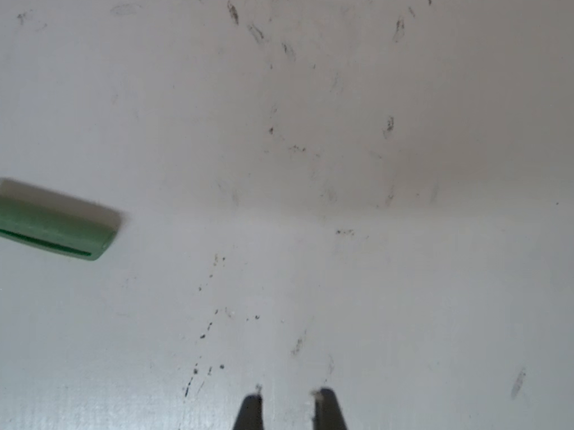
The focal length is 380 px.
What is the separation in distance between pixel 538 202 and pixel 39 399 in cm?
26.1

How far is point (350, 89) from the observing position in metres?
0.186

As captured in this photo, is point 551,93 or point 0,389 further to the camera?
point 551,93

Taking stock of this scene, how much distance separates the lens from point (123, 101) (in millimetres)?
175

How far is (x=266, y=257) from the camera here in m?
0.184

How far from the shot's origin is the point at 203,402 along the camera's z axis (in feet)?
0.604

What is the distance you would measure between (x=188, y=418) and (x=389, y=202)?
0.139m

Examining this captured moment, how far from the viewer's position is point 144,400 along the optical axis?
0.181 m

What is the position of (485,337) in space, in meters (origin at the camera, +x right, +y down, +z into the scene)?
(0.102, 0.058, 0.197)

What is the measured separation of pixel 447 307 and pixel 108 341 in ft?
0.546

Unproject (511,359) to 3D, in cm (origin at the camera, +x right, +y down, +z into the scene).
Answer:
(11.7, 7.0, 19.9)

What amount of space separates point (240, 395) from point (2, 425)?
109 millimetres

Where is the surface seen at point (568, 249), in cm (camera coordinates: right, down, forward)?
(14.8, 1.6, 20.0)

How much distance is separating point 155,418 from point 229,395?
1.41 inches

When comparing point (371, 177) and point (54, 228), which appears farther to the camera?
point (371, 177)

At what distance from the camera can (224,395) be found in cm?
18.5

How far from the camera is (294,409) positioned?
188mm

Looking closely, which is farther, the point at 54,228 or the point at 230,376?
the point at 230,376

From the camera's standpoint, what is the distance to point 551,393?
7.94 inches

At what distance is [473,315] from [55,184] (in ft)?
0.699

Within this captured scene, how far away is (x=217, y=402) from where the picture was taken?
0.606 feet
